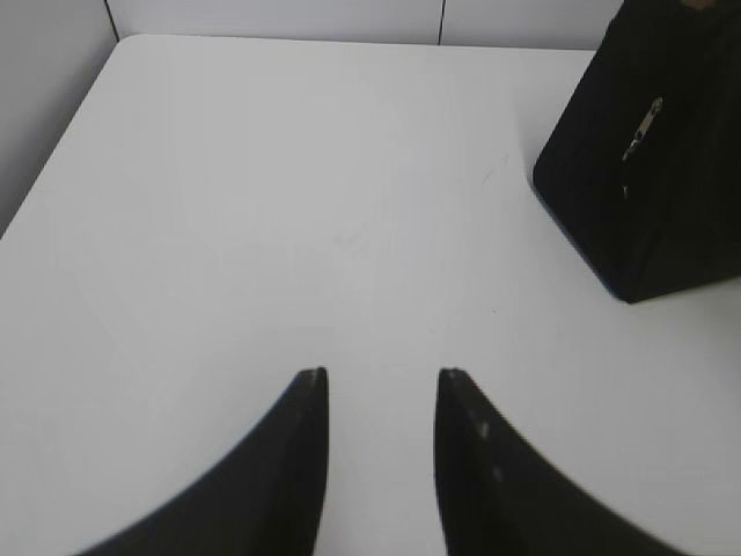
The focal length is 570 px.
What's the fingertip-to-target distance if the target is the bag located at (637, 174), in cm?
=> 34.4 cm
